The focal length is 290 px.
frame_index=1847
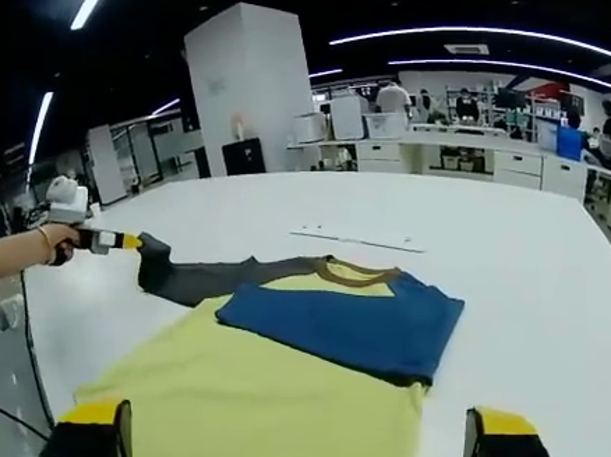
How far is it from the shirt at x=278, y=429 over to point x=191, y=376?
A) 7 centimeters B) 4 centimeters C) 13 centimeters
C) 13 centimeters
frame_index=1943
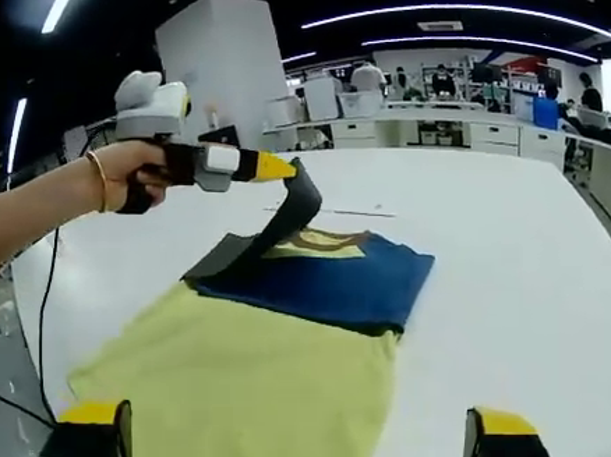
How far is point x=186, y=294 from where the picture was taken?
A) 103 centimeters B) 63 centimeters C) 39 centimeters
C) 39 centimeters
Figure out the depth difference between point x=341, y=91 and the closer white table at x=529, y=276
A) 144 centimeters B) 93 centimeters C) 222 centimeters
C) 222 centimeters
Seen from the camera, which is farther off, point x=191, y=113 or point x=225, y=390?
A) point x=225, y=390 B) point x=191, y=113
B) point x=191, y=113
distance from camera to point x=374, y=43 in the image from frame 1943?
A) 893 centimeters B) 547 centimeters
B) 547 centimeters
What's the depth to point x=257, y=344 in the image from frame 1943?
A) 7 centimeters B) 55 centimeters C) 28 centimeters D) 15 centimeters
C) 28 centimeters
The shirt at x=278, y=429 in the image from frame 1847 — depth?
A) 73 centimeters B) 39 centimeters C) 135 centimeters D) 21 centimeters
D) 21 centimeters
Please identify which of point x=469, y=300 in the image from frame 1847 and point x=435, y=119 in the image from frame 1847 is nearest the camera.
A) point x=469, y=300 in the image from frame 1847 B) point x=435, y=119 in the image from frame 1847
A) point x=469, y=300 in the image from frame 1847
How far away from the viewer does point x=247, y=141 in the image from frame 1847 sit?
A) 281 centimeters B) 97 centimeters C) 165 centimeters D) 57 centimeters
A) 281 centimeters
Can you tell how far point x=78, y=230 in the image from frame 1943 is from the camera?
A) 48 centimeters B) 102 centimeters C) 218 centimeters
B) 102 centimeters
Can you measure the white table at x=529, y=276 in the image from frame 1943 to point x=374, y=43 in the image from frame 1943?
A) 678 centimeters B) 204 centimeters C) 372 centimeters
A) 678 centimeters
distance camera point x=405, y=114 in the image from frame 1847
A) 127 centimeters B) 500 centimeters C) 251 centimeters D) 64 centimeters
C) 251 centimeters
